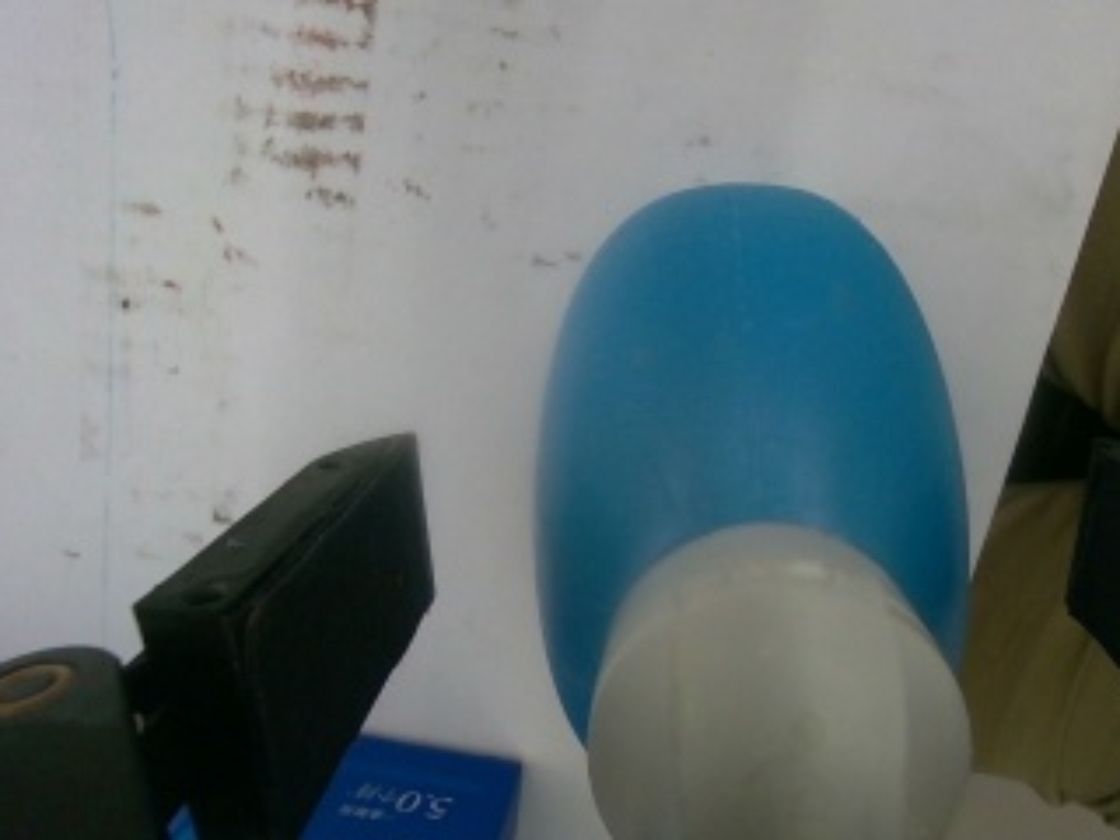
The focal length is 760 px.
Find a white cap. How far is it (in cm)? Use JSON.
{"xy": [782, 726], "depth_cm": 5.7}
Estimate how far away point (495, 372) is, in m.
0.243
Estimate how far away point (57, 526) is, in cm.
25.9
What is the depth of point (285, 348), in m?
0.242
